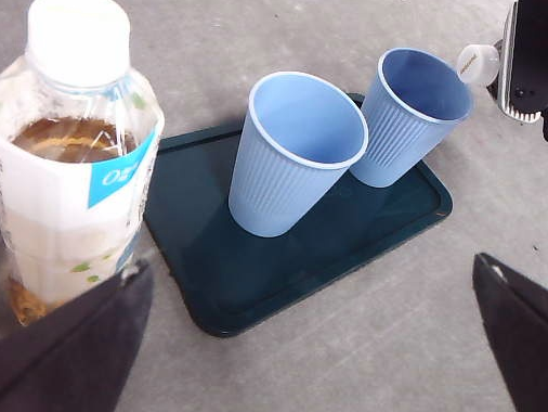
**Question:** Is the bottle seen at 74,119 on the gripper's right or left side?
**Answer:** Left.

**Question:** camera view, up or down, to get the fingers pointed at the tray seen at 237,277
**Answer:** Down.

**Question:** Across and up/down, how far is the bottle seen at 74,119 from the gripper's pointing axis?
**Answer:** 85 mm left, 21 mm up.

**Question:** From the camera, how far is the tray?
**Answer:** 349 mm.

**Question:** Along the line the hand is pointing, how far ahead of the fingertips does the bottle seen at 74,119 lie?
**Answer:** 61 mm.

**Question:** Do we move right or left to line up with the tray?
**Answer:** Left.

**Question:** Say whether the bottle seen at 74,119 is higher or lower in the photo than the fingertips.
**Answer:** Higher.

